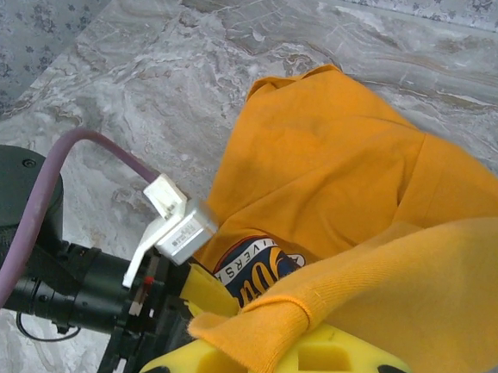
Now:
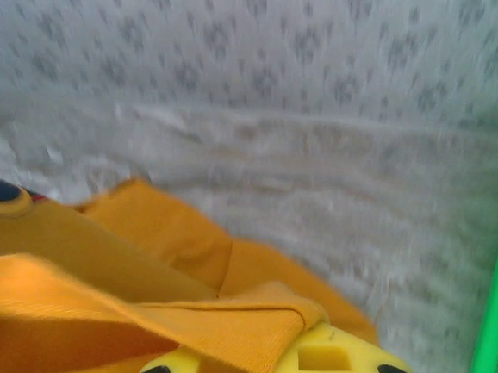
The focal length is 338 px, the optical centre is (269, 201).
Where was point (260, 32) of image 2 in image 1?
out of view
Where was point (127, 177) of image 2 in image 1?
[321, 64]
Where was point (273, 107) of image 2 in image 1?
[484, 26]
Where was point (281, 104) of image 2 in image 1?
[493, 25]
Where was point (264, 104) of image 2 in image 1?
[473, 23]
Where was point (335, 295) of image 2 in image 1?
out of view
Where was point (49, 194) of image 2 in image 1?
[249, 67]
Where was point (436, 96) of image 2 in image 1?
out of view
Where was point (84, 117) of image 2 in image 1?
[287, 8]
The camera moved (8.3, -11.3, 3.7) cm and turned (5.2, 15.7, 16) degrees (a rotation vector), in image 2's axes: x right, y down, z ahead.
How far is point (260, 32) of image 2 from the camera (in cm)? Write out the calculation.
In image 1: out of view, so can't triangulate
Depth by eye ≈ 41.2 cm
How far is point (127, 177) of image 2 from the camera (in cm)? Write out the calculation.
In image 1: (321, 64)
Lens distortion: small
Corrected for the turn = (321, 64) rotated by (-5.2, -15.7, -16) degrees = (194, 101)
Shift in y = 101 − 177 = -76 px
Pixels from centre = 101 − 201 = -100 px
Depth = (focal length × move down − pixels from centre × move ahead) / shift = (338 × (-11.3) − (-100) × 3.7) / (-76) = (-3819.4 − (-370)) / (-76) = -3449.4 / (-76) = 45.4 cm
